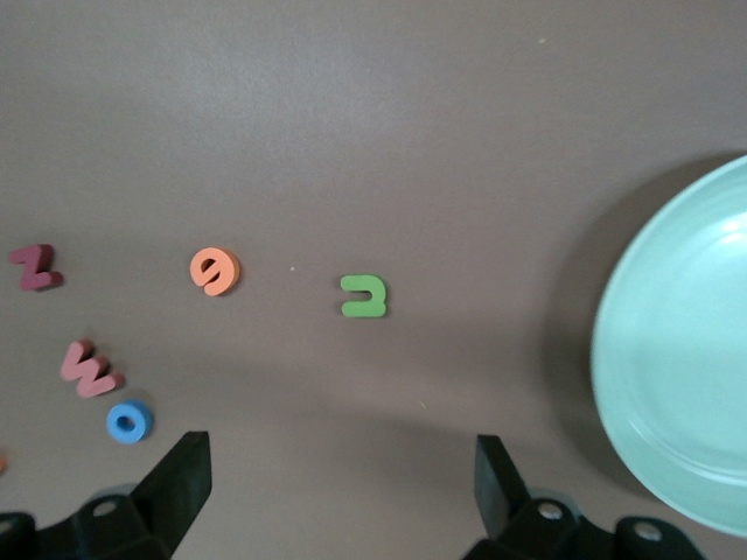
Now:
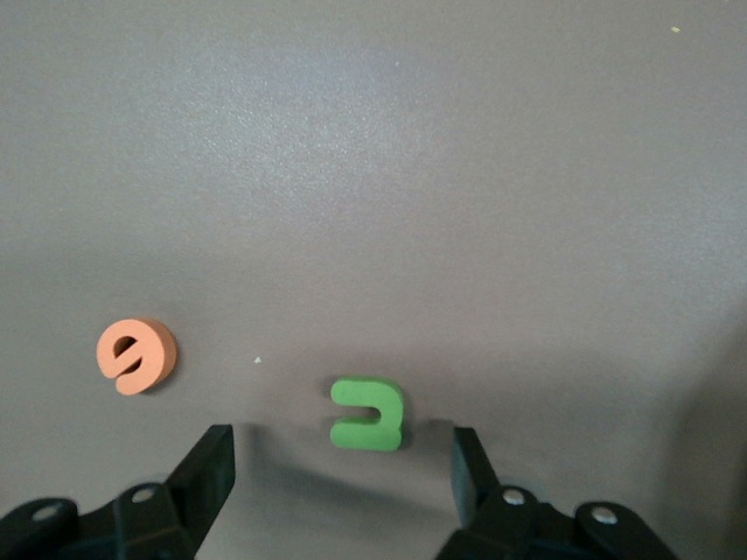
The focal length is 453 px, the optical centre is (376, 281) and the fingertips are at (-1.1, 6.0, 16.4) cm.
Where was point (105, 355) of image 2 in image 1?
[196, 271]
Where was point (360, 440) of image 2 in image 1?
[360, 311]
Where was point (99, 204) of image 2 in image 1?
[179, 174]
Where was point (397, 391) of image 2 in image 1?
[382, 281]
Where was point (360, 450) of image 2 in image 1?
[359, 317]
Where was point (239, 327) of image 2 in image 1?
[279, 248]
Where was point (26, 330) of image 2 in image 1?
[139, 261]
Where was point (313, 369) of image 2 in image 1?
[328, 271]
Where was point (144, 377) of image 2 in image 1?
[221, 284]
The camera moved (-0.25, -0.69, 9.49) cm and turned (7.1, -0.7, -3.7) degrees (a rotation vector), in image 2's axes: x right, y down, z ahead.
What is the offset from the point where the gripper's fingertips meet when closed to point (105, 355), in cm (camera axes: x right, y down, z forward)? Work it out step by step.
Match in image 1: (196, 271)
Lens distortion: small
With the camera's turn undone = (196, 271) rotated by (-7.1, 0.7, 3.7) degrees = (201, 316)
Shift in x = 201 − 105 = 96 px
Pixels from centre = 201 − 376 = -175 px
Depth = (focal length × move right − pixels from centre × move ahead) / shift = (453 × (-0.25) − (-175) × 9.49) / 96 = (-113.25 − (-1660.75)) / 96 = 1547.5 / 96 = 16.1 cm
Right of the camera = (x − centre x) × depth / focal length = (105 − 376) × 16.1 / 453 = -9.6 cm
Down from the camera = (y − centre y) × depth / focal length = (355 − 281) × 16.1 / 453 = 2.6 cm
From the fingertips = (right, down, depth) − fingertips = (-9.6, 2.6, 16.1) − (-1.1, 6.0, 16.4) = (-8.5, -3.4, -0.3) cm
Between the fingers? no
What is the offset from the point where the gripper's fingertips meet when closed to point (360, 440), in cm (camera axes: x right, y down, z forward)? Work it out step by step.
Match in image 1: (360, 311)
Lens distortion: small
With the camera's turn undone = (360, 311) rotated by (-7.1, 0.7, 3.7) degrees = (362, 367)
Shift in y = 367 − 440 = -73 px
Pixels from centre = 367 − 281 = 86 px
Depth = (focal length × move down − pixels from centre × move ahead) / shift = (453 × (-0.69) − 86 × 9.49) / (-73) = (-312.57 − 816.14) / (-73) = -1128.71 / (-73) = 15.5 cm
Right of the camera = (x − centre x) × depth / focal length = (360 − 376) × 15.5 / 453 = -0.5 cm
Down from the camera = (y − centre y) × depth / focal length = (440 − 281) × 15.5 / 453 = 5.4 cm
From the fingertips = (right, down, depth) − fingertips = (-0.5, 5.4, 15.5) − (-1.1, 6.0, 16.4) = (0.6, -0.6, -0.9) cm
Between the fingers? yes
